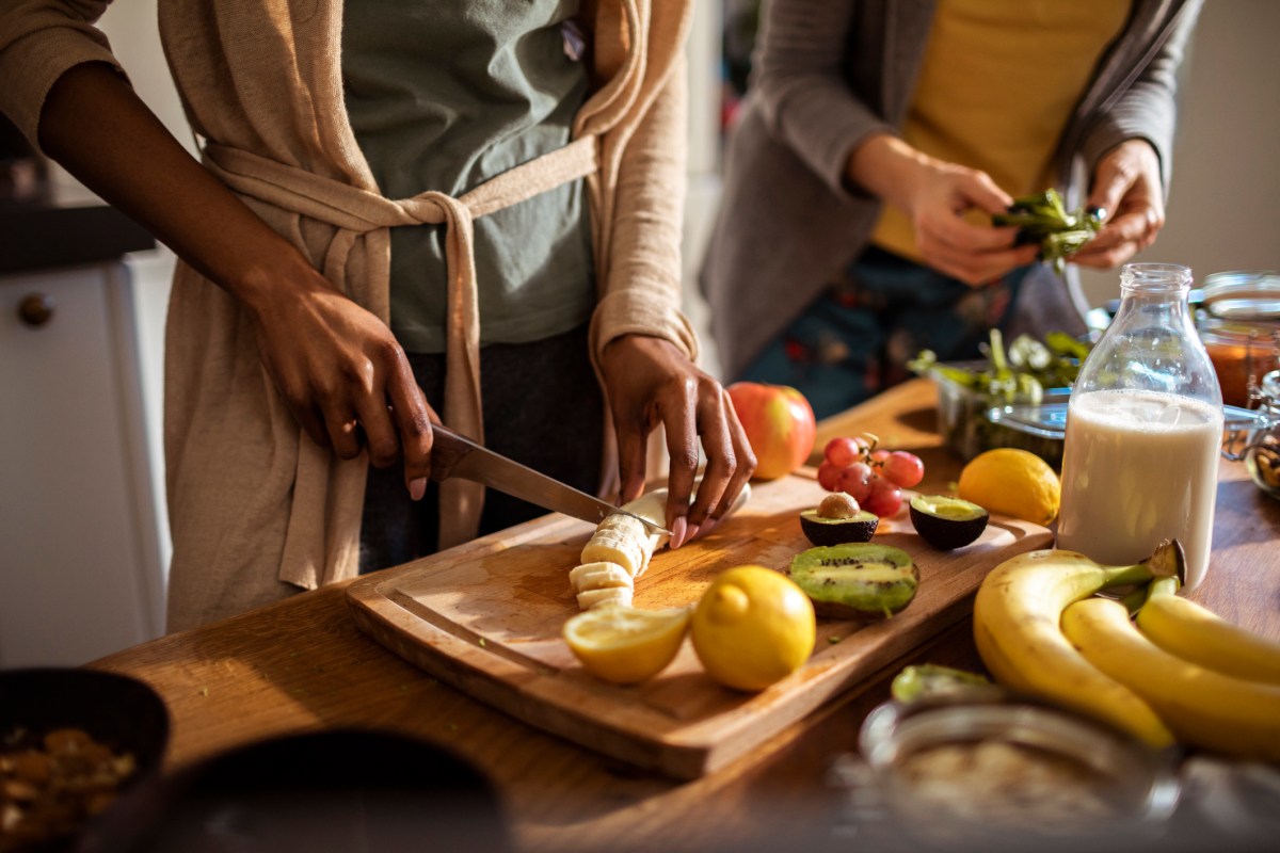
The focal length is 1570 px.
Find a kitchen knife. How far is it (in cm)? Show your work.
Location: (516, 480)
Edges: (431, 447), (670, 533)
Apparent size = √((670 − 431)² + (533 − 447)²) = 254 px
Actual size ≈ 17.7 cm
Depth = focal length × actual size / apparent size = 1570 × 17.7 / 254 = 109.4 cm
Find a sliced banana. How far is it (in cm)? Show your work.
Location: (623, 550)
Edges: (577, 595), (749, 486)
Apparent size = √((749 − 577)² + (595 − 486)²) = 204 px
Actual size ≈ 13.4 cm
Depth = focal length × actual size / apparent size = 1570 × 13.4 / 204 = 103.1 cm
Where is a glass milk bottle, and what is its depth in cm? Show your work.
Location: (1145, 430)
Edges: (1132, 563), (1157, 263)
Apparent size = √((1157 − 1132)² + (563 − 263)²) = 301 px
Actual size ≈ 20.0 cm
Depth = focal length × actual size / apparent size = 1570 × 20.0 / 301 = 104.3 cm
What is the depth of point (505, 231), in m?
1.182
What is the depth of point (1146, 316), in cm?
105.1
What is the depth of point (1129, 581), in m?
0.991
